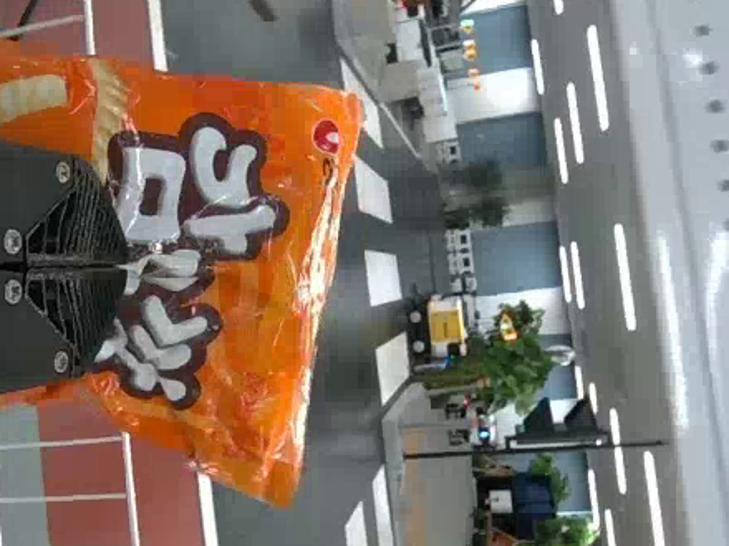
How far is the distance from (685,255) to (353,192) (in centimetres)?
559.9

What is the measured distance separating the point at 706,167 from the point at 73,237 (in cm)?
23.5

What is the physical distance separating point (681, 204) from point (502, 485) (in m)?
9.607

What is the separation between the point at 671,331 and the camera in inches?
10.24

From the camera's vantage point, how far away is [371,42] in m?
6.594

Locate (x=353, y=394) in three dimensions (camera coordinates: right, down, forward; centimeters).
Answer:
(-8.6, 93.9, 505.8)

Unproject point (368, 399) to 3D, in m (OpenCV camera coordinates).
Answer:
(0.030, 1.040, 5.383)

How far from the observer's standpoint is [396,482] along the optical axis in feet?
18.582

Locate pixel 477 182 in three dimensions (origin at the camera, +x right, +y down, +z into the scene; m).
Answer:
(1.495, -1.202, 8.687)

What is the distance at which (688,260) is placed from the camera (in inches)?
10.27

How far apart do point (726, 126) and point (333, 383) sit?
4.495 m

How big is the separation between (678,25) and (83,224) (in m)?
0.243

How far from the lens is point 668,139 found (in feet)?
0.869

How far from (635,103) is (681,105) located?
0.060 feet

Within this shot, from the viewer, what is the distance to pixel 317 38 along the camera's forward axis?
5.303 meters

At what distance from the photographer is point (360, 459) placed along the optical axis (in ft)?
16.267

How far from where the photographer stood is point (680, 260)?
0.262 meters

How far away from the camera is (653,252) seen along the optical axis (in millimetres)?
263
